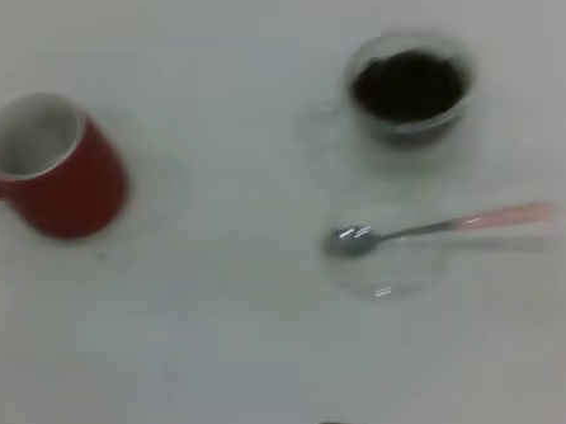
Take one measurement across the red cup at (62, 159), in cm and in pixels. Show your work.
Physical size ≈ 8.2 cm
Edges: (13, 206), (96, 127)
Size in the image = √((96 − 13)² + (206 − 127)²) = 115 px
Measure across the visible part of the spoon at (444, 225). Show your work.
Physical size ≈ 15.3 cm
Edges: (327, 245), (552, 208)
Size in the image = √((552 − 327)² + (245 − 208)²) = 228 px
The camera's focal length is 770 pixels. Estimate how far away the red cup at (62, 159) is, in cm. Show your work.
Distance from the camera = focal length × physical size ÷ size in the image = 770 × 8.2 ÷ 115 = 54.9 cm
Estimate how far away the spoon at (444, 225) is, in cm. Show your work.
Distance from the camera = focal length × physical size ÷ size in the image = 770 × 15.3 ÷ 228 = 51.7 cm
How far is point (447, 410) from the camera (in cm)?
48.0
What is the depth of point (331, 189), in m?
0.572
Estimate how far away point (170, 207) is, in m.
0.597
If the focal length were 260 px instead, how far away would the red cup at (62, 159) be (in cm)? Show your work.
Distance from the camera = focal length × physical size ÷ size in the image = 260 × 8.2 ÷ 115 = 18.5 cm
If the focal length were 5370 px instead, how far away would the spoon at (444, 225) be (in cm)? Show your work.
Distance from the camera = focal length × physical size ÷ size in the image = 5370 × 15.3 ÷ 228 = 360.4 cm
